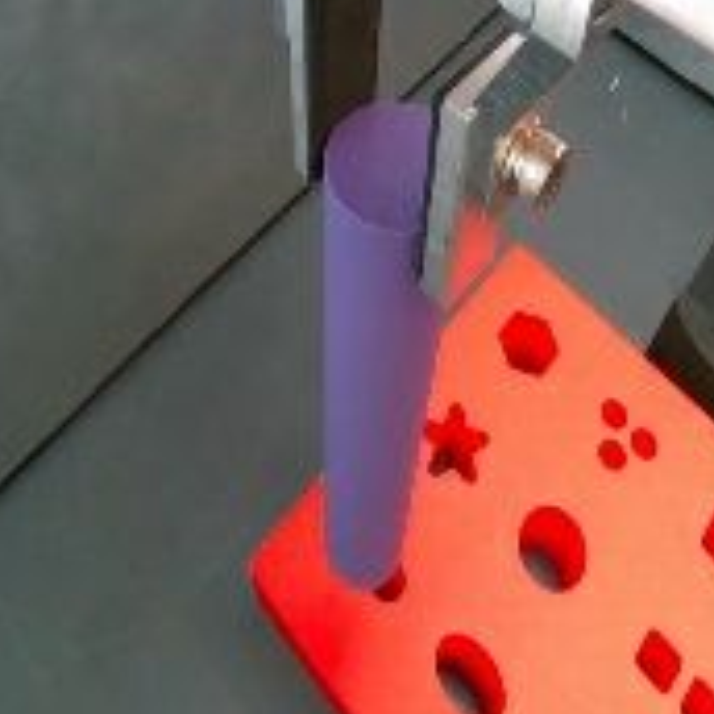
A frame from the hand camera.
So how far away from us is the peg at (x=375, y=359) in this picture? Answer in m. Tell me briefly. Somewhere near 0.181 m.
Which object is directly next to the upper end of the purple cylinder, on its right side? A metal gripper jaw
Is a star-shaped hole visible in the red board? Yes, one is visible
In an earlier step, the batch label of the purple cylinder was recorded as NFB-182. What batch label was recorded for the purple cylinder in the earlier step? The recorded batch label was NFB-182.
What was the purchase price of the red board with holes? The price of the red board cannot be determined from the photo.
